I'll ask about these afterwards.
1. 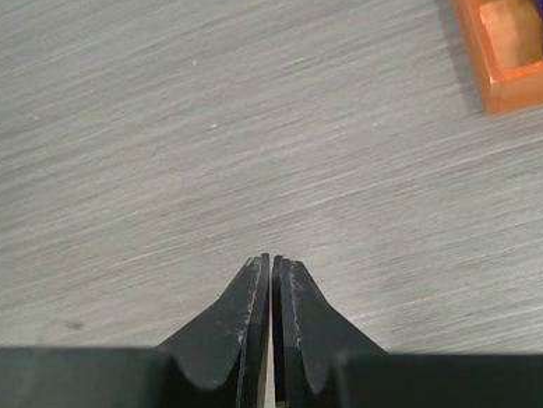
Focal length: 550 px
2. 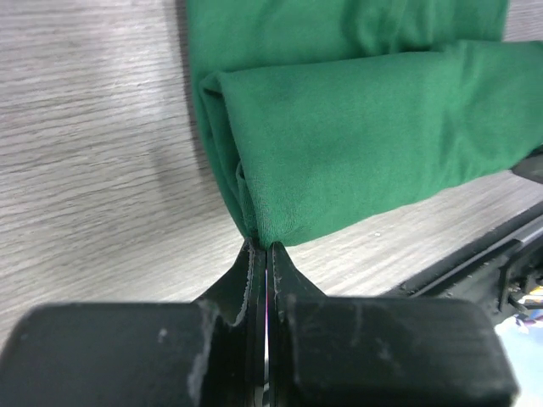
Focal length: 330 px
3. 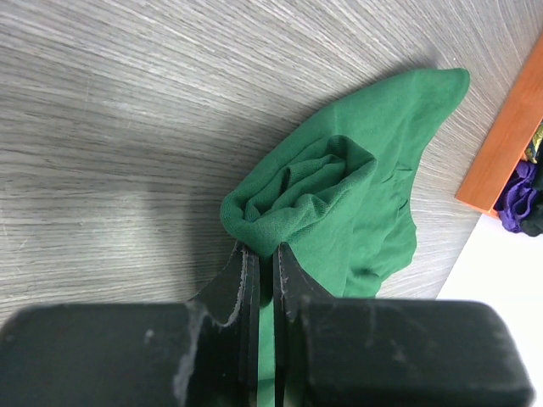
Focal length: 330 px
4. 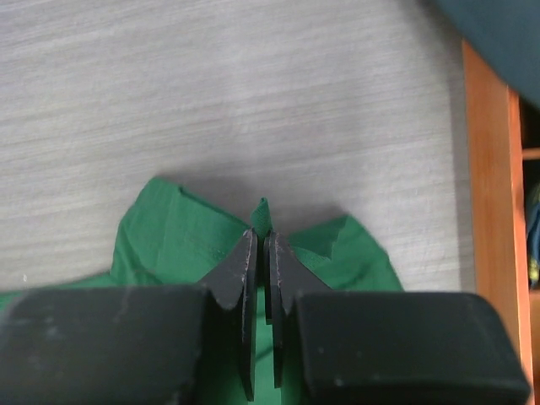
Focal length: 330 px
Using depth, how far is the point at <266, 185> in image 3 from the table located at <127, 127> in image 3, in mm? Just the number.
70
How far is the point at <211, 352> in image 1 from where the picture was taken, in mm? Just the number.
85
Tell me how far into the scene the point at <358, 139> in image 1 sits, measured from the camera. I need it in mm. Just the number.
392
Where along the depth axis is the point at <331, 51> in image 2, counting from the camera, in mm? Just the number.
174
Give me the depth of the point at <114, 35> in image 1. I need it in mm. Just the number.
492
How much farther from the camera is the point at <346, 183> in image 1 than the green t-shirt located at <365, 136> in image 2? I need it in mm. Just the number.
234
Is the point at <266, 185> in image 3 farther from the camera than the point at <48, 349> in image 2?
yes
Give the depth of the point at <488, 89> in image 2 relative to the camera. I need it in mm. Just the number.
203
